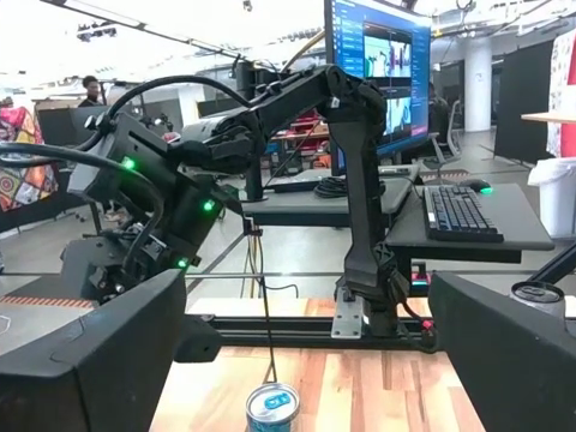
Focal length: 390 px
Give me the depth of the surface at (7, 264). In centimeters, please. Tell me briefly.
The surface at (7, 264) sits about 383.5 centimetres away.
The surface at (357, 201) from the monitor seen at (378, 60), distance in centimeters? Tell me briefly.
They're about 62.6 centimetres apart.
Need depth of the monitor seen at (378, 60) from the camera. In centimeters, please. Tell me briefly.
Looks like 105.3 centimetres.
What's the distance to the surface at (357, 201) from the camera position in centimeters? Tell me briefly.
It's roughly 58.7 centimetres from the lens.
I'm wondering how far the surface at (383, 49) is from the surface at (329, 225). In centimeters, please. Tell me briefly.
They're about 50.6 centimetres apart.
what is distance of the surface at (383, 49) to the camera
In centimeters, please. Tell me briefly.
The camera is 107.3 centimetres from the surface at (383, 49).
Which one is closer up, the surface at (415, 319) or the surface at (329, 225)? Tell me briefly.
The surface at (415, 319) is nearer the lens.
